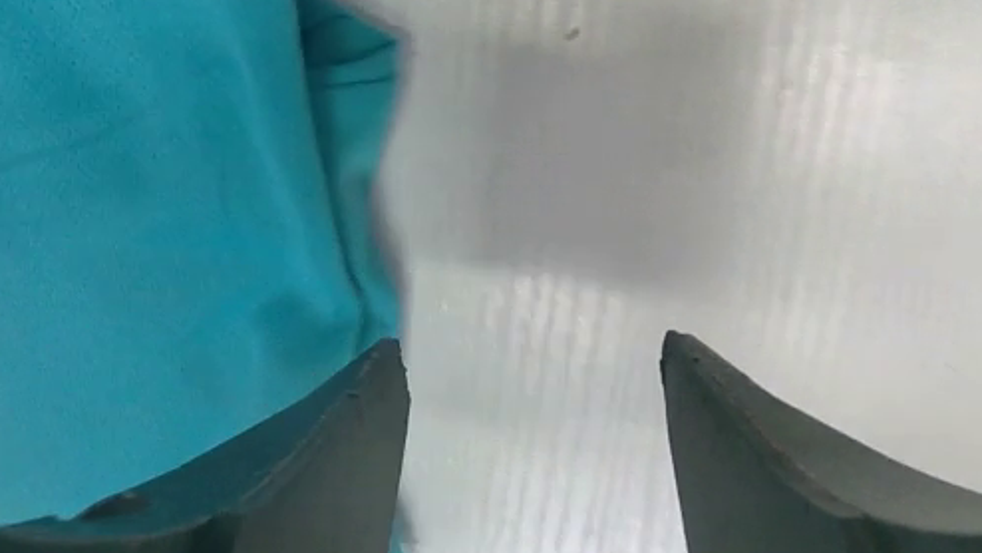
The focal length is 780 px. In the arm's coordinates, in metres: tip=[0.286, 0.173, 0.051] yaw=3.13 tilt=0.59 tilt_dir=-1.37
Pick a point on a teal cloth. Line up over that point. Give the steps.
Teal cloth: at (148, 118)
Going straight down, the gripper lands at: (555, 276)
Gap right in the image ≈ -0.081 m
Gap up in the image ≈ 0.041 m
Image right, in the arm's axes = (cos(yaw), sin(yaw)) = (cos(3.13), sin(3.13)) = (-1.000, 0.012)
Image up, in the arm's axes = (-sin(yaw), cos(yaw)) = (-0.012, -1.000)
Move = gap right × image right + gap up × image up = -0.081 × (-1.000, 0.012) + 0.041 × (-0.012, -1.000) = (0.081, -0.042) m
Goal = tip + move = (0.286, 0.173) + (0.081, -0.042) = (0.367, 0.131) m
Length of the move = √(0.081² + (-0.042)²) = 0.091 m
Already lined up (within 0.02 m)? 0.091 ≥ 0.02, so no
